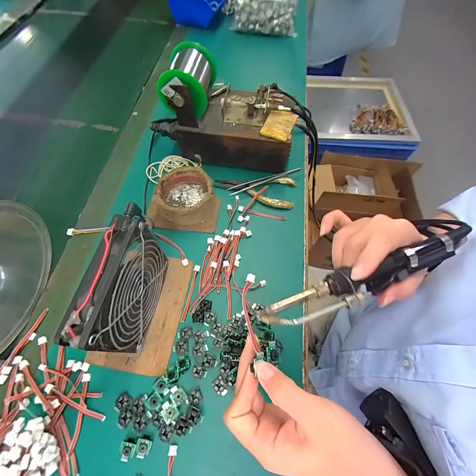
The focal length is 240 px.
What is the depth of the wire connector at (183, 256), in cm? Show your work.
Edge pixels: (157, 233), (186, 266)
Actual span across the line of sight: about 6.4 cm
Span in the image = sqrt((186 - 157)^2 + (266 - 233)^2) = 44 px
Distance = focal length * actual span / span in the image = 240 * 6.4 / 44 = 34.9 cm
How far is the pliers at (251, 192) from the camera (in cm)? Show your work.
Edge pixels: (214, 185), (295, 185)
Actual span across the line of sight: about 13.3 cm
Span in the image = 295 - 214 = 81 px
Distance = focal length * actual span / span in the image = 240 * 13.3 / 81 = 39.4 cm
